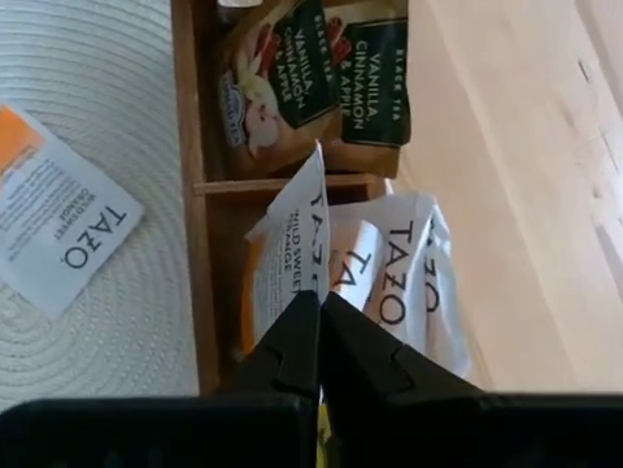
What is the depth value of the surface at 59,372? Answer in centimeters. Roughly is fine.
18
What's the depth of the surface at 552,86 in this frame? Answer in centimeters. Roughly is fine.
25
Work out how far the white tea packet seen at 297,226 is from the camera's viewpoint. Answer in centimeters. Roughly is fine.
12
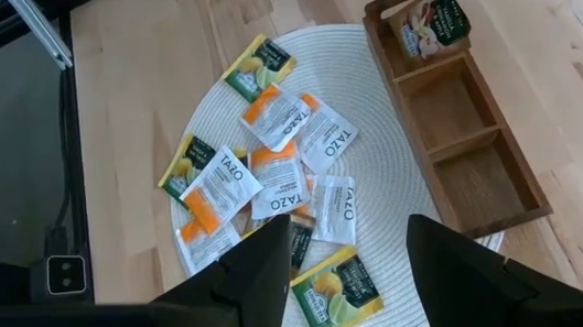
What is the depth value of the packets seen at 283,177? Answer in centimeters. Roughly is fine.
38
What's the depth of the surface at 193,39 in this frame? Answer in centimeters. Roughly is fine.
50
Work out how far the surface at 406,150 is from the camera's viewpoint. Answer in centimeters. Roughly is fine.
36
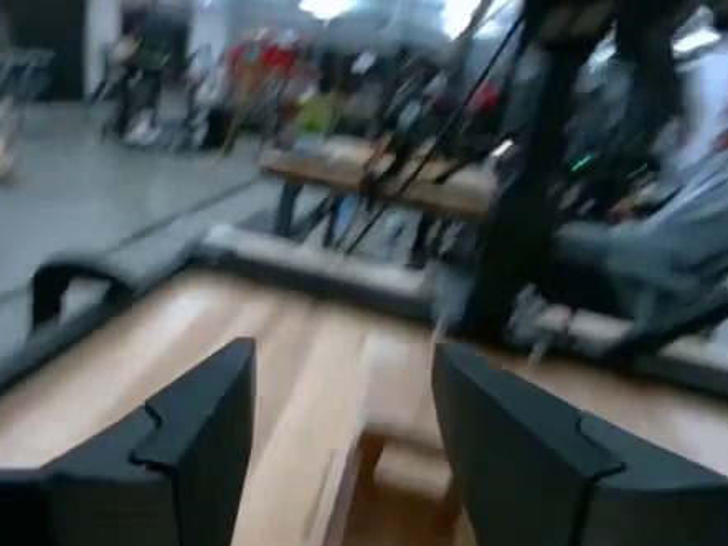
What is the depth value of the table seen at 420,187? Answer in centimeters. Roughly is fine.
173
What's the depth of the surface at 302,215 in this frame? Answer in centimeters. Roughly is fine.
179
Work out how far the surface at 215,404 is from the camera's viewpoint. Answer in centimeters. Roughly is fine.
7
